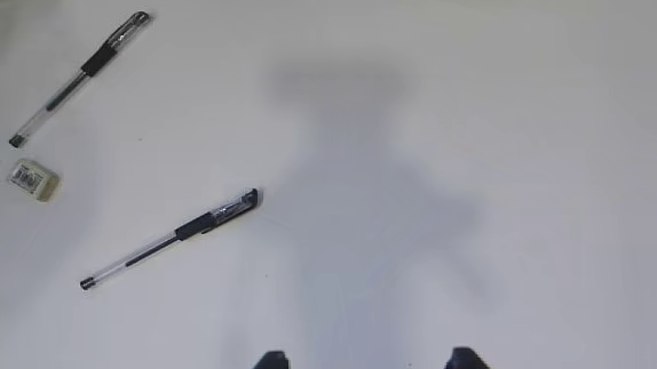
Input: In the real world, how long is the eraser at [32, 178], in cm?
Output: 3.5
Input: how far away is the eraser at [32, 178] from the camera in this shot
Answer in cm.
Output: 44.1
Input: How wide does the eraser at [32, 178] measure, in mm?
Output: 24
